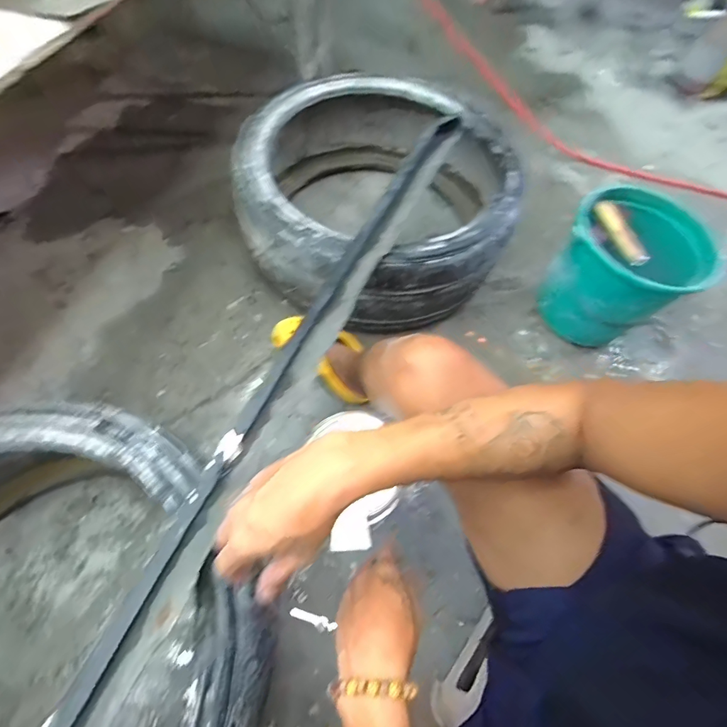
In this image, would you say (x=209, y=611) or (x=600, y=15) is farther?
(x=600, y=15)

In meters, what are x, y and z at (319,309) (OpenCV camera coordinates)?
(-0.071, -0.087, 0.652)

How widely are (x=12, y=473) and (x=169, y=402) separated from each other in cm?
32.7

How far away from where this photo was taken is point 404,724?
0.309 metres

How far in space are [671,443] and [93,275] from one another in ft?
3.576

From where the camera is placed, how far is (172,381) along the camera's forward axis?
0.850 meters

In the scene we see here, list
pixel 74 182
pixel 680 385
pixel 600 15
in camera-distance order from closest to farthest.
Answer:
pixel 680 385
pixel 74 182
pixel 600 15

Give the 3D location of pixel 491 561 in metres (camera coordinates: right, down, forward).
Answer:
(0.140, 0.217, 0.444)

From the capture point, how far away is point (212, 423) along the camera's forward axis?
0.845 m

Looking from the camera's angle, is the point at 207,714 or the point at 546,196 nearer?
the point at 207,714

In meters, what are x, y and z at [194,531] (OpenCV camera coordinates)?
(-0.210, 0.208, 0.502)

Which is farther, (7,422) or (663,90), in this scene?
(663,90)

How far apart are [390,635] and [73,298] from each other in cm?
98.1

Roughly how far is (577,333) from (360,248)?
1.898ft

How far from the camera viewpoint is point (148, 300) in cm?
95.4

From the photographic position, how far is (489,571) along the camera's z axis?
457 millimetres

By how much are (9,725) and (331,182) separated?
4.079 ft

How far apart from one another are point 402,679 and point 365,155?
1.173 metres

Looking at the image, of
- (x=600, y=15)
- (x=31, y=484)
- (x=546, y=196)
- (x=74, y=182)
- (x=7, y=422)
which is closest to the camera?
(x=7, y=422)

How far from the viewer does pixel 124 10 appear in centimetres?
143.8

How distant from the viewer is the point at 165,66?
1.339 metres

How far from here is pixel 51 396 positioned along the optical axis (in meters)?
0.849

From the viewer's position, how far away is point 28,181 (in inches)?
42.69
